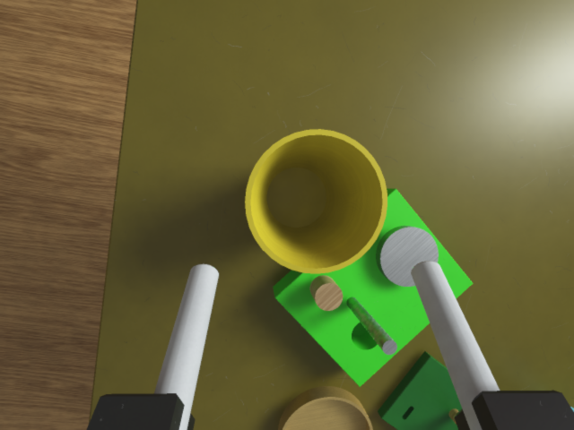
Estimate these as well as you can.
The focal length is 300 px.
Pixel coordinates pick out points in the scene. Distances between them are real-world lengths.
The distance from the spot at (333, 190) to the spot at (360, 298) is 89 millimetres.
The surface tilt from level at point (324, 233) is 82 degrees.
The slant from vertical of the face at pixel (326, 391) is 1 degree.
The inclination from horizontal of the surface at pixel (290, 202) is 0 degrees.
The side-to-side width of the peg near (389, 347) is 9 millimetres.
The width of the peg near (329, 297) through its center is 20 millimetres.
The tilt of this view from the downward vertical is 8 degrees.
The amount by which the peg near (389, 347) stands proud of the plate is 68 millimetres.
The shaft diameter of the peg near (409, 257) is 47 millimetres.
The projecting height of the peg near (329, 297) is 20 millimetres.
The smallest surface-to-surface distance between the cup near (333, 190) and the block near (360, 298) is 13 millimetres.
